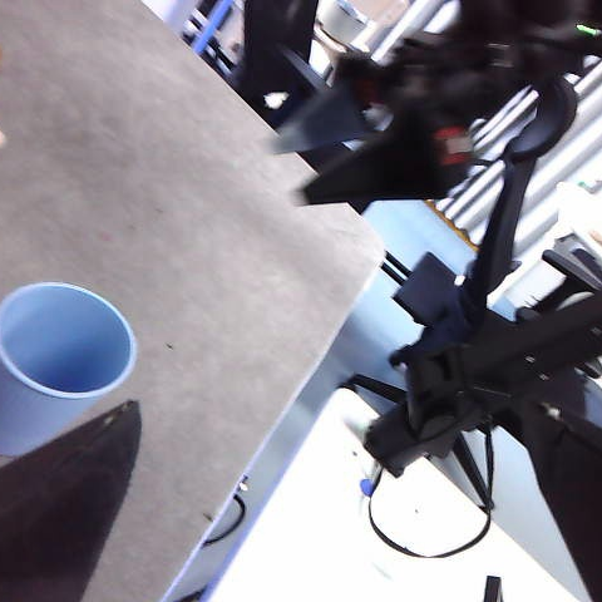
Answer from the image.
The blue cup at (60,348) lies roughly 32.6 centimetres from the fingertips.
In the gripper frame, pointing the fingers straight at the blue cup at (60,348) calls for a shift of 18.9 centimetres to the left and 9.8 centimetres down.
